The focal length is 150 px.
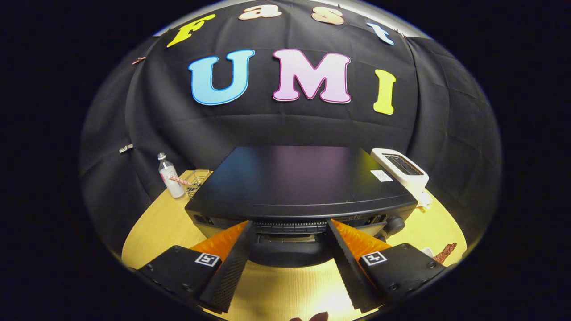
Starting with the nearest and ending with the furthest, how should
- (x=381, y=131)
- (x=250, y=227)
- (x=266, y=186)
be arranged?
(x=250, y=227) → (x=266, y=186) → (x=381, y=131)

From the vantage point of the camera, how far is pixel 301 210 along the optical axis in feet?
0.49

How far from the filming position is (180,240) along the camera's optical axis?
0.24 metres

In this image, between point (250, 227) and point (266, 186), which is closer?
point (250, 227)

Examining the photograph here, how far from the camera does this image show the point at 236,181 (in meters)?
0.20

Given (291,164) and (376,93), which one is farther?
(376,93)

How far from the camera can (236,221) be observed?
140 millimetres

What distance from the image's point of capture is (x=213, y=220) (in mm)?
141

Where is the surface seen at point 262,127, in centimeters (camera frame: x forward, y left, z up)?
(62.3, 12.3, 20.0)

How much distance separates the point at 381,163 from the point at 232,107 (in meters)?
0.62

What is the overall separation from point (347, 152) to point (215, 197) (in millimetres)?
268

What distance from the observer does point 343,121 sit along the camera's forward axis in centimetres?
63.1

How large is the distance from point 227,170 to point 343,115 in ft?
1.97

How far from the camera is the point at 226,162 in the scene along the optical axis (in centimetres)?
24.9

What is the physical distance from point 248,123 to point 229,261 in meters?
0.63

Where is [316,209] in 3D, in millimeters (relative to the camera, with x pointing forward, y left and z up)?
(149, -29, -53)

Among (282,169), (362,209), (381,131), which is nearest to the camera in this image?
(362,209)

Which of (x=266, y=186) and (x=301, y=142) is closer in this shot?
(x=266, y=186)

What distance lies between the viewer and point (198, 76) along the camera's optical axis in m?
0.45

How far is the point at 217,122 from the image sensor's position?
1.916ft

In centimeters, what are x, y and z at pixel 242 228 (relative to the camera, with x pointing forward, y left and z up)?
(12.4, 4.5, -6.8)

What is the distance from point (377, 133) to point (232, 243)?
828mm

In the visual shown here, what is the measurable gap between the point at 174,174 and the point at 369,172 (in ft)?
1.75
